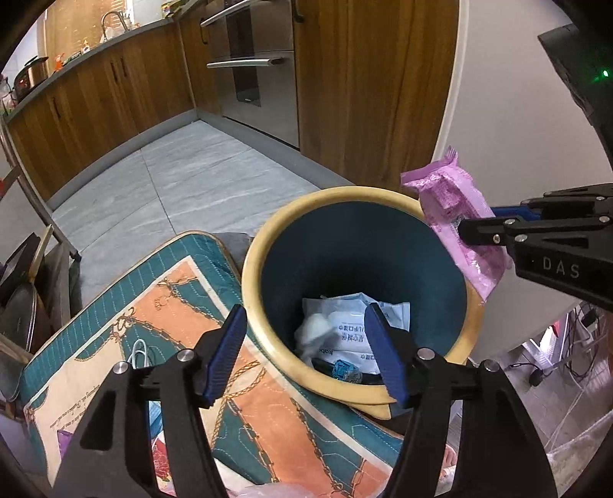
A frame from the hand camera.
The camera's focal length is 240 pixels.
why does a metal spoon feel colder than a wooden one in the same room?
Metal conducts heat away from your hand faster than wood does, so it feels colder at the same temperature.

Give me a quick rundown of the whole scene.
A robot arm on the right is holding a shiny pink packet near a round, dark container with a tan rim that has some packets inside. The container sits on a teal and orange patterned cloth, with another black gripper's fingers in the foreground. Behind it are wood-fronted kitchen cabinets, a steel built-in appliance and a grey tiled floor.

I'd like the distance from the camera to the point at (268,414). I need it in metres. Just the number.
0.166

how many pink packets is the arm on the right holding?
Just one

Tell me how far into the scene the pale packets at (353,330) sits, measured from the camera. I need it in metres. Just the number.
0.352

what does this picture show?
A robot gripper holds a pink packet beside a round container on a patterned cloth in a kitchen setting.

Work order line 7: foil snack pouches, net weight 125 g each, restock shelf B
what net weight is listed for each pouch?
Each pouch is listed at 125 g.

